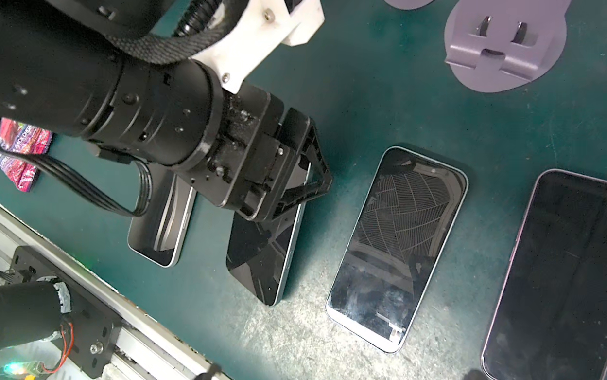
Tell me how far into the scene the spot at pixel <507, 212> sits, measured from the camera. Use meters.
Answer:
0.228
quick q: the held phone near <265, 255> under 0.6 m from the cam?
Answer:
yes
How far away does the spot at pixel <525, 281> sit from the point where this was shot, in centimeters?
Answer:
21.3
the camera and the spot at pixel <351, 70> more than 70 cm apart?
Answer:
no
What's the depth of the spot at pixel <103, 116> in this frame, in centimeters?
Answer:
15.0
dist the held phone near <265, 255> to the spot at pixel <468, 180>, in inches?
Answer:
7.1
